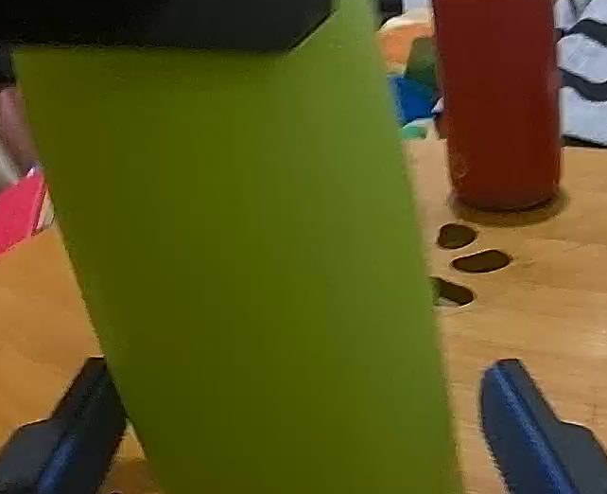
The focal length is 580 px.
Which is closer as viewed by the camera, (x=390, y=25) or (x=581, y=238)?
(x=581, y=238)

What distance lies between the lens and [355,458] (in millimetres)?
87

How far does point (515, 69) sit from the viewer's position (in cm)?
24.1

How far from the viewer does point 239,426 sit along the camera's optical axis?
82 mm

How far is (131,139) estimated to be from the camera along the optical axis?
0.070m

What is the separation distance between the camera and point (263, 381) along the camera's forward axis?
80mm

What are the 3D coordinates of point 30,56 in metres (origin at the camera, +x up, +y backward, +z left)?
(0.027, -0.073, 0.039)

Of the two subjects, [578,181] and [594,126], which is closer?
[578,181]

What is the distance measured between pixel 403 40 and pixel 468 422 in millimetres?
816

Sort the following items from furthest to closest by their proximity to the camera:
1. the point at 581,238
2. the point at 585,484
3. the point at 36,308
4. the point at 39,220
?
the point at 39,220, the point at 36,308, the point at 581,238, the point at 585,484

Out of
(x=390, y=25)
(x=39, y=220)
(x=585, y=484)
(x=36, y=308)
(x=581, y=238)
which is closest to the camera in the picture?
(x=585, y=484)

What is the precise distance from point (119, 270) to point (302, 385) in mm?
30

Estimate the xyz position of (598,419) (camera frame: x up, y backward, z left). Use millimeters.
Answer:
(-51, -150, -85)

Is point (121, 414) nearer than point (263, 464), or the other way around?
point (263, 464)

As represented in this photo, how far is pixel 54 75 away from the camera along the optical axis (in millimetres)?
71

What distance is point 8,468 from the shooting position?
3.12 inches

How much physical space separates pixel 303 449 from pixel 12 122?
1967 millimetres

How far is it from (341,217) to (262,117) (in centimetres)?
1.7

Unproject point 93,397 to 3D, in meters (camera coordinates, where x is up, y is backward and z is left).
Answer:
(-0.027, -0.098, 0.038)

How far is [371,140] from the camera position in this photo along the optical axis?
0.081 metres

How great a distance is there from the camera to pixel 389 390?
88mm

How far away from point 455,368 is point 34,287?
0.226 meters
